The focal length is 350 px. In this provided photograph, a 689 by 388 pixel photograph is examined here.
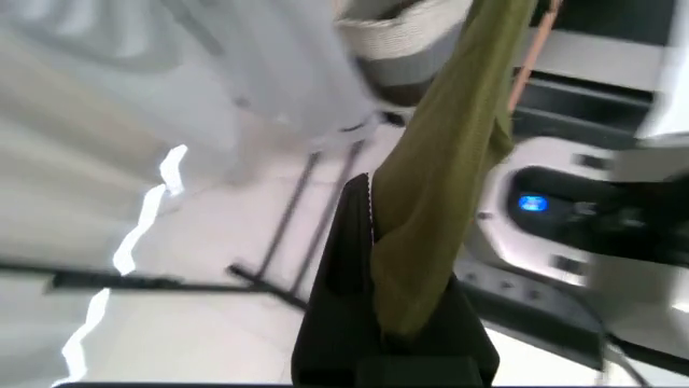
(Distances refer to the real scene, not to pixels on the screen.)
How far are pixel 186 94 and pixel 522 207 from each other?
0.636 metres

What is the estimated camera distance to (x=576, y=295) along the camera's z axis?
1.042 ft

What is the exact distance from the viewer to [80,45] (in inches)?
20.25

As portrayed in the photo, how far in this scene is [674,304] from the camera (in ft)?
0.859

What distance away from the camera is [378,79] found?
3.593 ft

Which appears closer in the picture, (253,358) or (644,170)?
(644,170)

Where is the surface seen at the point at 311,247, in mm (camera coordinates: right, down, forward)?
(-108, 176, 1213)

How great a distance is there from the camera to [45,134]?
103.4 cm

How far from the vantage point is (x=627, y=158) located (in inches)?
12.90

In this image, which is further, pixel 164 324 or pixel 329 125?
pixel 164 324

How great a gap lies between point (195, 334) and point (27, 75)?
942mm

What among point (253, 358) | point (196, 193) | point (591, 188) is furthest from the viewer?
point (196, 193)

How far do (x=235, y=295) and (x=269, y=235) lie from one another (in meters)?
0.244

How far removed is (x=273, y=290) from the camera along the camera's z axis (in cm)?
117.0

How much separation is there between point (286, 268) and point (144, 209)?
69.2 centimetres

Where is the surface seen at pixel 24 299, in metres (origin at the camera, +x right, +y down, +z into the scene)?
(-1.043, 0.333, 1.125)

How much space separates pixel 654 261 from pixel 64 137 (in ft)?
4.615

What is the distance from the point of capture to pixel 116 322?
1.327 m

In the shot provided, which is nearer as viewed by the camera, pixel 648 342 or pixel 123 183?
pixel 648 342

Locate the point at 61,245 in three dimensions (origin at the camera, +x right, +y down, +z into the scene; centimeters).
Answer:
(-97.5, 16.7, 119.2)

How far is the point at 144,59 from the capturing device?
0.595m

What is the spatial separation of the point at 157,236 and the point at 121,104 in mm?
884

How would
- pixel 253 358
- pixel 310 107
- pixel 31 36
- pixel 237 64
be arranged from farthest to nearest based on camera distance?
pixel 253 358, pixel 310 107, pixel 237 64, pixel 31 36
